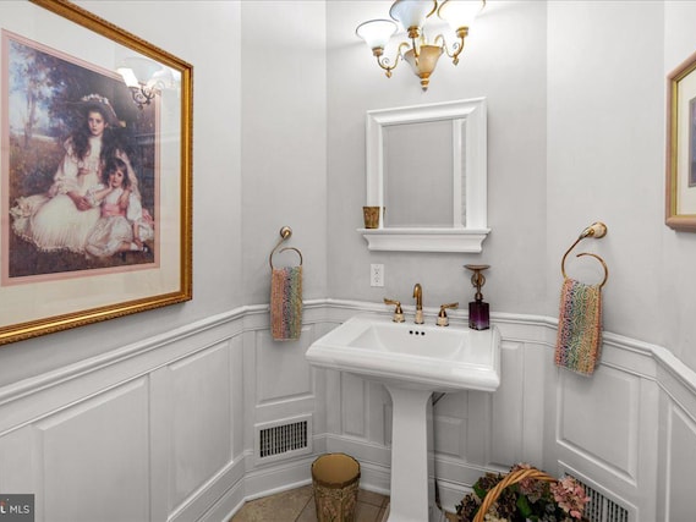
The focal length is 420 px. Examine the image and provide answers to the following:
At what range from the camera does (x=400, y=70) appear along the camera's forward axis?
6.70 ft

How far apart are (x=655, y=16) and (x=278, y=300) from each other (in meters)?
1.77

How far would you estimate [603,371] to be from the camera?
64.1 inches

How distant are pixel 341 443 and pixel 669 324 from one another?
62.1 inches

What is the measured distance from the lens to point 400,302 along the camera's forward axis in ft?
6.88

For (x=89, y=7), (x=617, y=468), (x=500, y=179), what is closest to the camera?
(x=89, y=7)

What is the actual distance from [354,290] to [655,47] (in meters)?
1.52

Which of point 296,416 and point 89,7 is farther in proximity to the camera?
point 296,416

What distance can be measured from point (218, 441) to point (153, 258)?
3.00 feet

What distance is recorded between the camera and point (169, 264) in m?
1.57

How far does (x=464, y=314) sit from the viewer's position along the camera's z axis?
6.47 ft

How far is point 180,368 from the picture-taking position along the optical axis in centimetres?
165

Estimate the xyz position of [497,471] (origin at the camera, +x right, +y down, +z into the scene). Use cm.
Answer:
(69, 98, 196)

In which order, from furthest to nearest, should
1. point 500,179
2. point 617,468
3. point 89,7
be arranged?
point 500,179 > point 617,468 > point 89,7

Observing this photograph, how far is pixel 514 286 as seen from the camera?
1905 mm

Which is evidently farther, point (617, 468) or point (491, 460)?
point (491, 460)

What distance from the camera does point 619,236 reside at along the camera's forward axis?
1556mm

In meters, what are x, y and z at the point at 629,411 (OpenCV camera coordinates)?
(1.02, 0.55, 1.54)

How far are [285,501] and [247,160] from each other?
66.1 inches

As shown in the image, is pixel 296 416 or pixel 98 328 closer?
pixel 98 328

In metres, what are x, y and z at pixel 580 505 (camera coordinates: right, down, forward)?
(0.85, 0.89, 1.55)

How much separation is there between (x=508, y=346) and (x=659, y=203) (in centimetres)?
83

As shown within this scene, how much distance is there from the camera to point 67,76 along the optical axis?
1154mm
